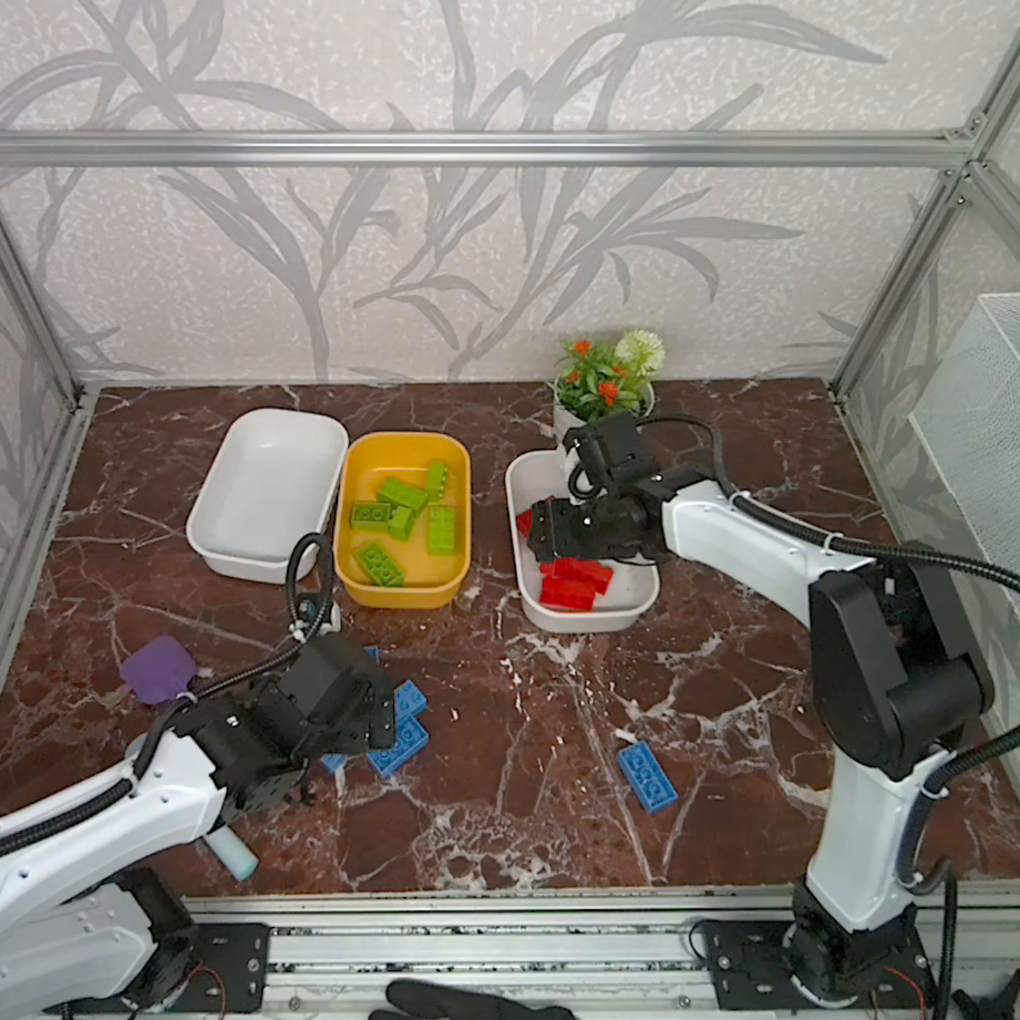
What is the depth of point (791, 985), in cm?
73.7
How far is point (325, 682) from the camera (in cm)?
63.6
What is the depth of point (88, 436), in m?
1.178
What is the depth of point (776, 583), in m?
0.592
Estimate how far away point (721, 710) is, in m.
0.915
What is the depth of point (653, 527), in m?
0.713
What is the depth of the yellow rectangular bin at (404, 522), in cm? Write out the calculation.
Real size ≈ 17.4 cm
Edge pixels: (337, 522), (472, 522)
Size in the image = 472 - 337 = 135 px
Focal length ≈ 820 px
Distance = focal length · real size / size in the image = 820 · 17.4 / 135 = 105.7 cm
